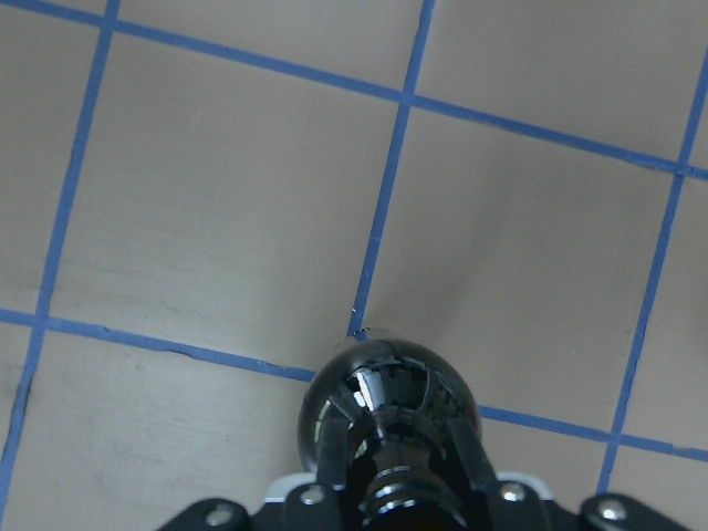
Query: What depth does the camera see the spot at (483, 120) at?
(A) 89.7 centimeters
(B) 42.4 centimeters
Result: B
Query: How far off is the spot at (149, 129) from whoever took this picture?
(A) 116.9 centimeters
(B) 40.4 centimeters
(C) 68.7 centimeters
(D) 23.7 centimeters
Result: B
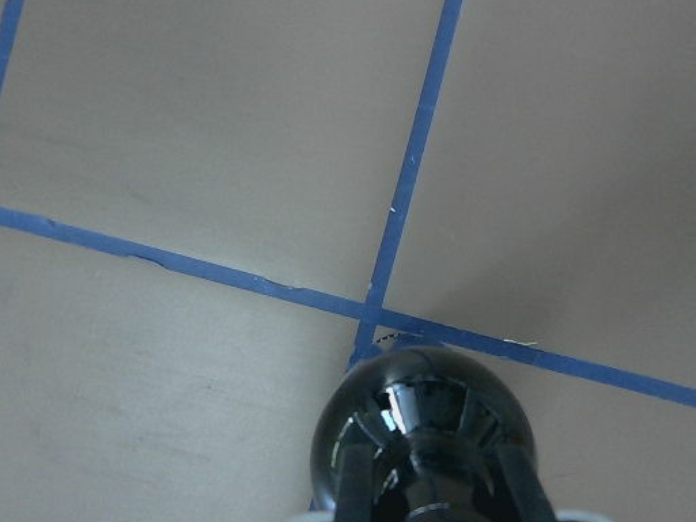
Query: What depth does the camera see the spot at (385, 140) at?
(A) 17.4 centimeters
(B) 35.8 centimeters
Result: B
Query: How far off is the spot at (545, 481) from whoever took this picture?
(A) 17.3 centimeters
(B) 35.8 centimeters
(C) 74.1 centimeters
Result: B
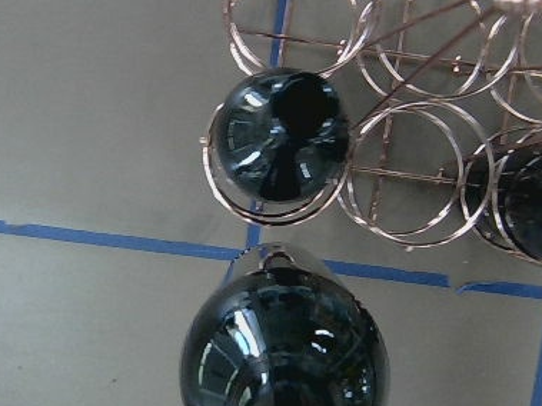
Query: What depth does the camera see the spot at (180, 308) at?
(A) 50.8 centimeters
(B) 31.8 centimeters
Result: A
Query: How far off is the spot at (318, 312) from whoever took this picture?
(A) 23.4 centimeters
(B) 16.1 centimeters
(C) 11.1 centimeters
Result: A
